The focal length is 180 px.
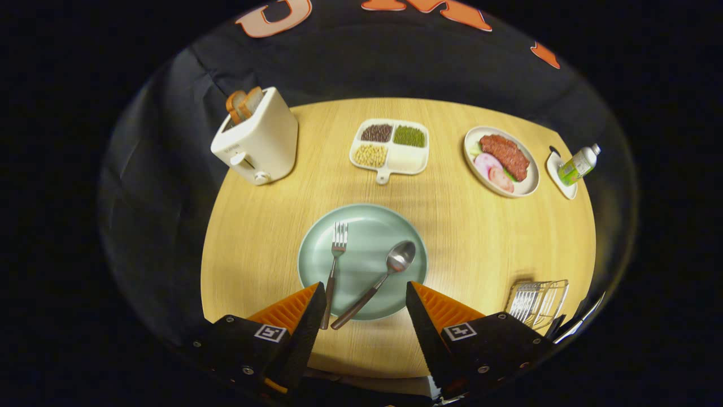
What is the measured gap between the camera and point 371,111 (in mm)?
458

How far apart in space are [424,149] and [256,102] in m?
0.379

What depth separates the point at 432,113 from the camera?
0.426 meters

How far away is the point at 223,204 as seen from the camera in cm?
40.2

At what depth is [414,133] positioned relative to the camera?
384mm

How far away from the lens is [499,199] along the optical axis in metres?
0.309

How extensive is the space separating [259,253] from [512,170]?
58.3cm

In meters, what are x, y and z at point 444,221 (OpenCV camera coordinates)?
(0.140, 0.022, 0.313)

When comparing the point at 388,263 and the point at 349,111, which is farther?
the point at 349,111

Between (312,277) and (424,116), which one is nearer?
(312,277)

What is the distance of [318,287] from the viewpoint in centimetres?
13.8

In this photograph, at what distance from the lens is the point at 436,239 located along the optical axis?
0.995ft

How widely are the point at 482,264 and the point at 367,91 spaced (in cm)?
66.6

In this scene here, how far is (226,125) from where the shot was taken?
26.4 cm

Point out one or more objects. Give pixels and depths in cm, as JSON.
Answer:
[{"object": "pale green plate", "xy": [361, 223], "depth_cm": 32.2}, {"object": "fork", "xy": [335, 265], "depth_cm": 29.1}]

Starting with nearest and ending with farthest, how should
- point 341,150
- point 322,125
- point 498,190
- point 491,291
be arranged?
1. point 491,291
2. point 498,190
3. point 341,150
4. point 322,125

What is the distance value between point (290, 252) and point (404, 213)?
23.4cm

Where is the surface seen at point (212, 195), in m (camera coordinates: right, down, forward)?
(-0.793, -0.091, 0.703)
